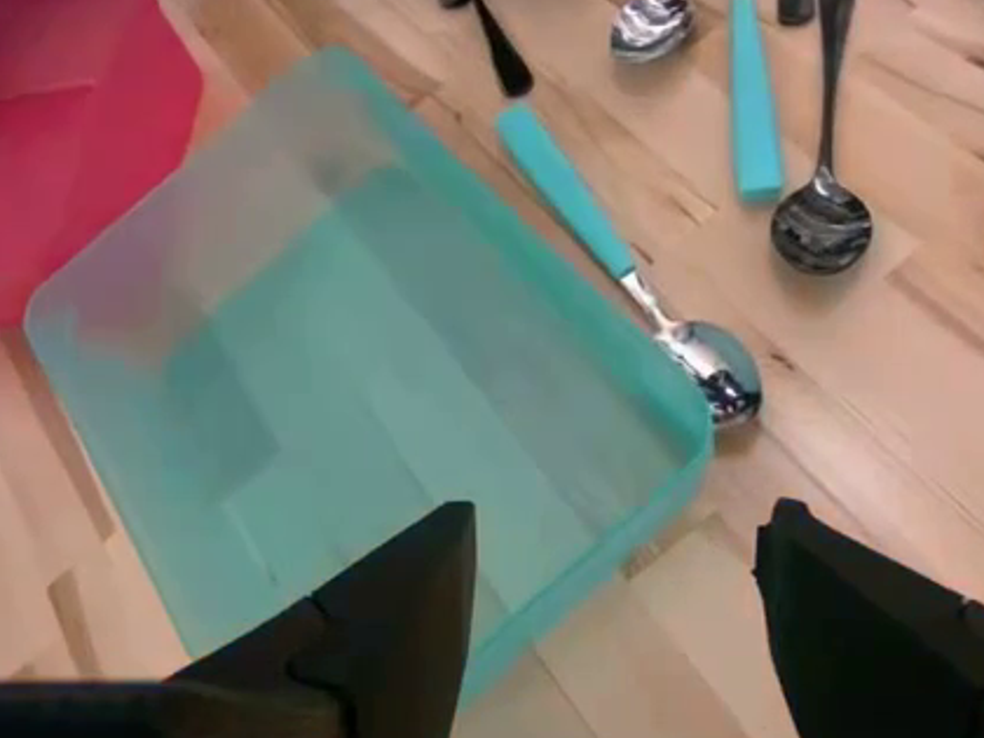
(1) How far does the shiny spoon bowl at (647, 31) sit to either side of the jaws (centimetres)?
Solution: right: 3.4 centimetres
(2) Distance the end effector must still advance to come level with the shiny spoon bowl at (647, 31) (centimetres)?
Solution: approx. 29.2 centimetres
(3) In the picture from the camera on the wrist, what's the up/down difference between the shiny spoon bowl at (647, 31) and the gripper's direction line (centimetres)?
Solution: up: 9.4 centimetres
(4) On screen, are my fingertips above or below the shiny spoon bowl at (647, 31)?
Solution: below
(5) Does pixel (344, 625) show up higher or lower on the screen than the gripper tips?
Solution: lower
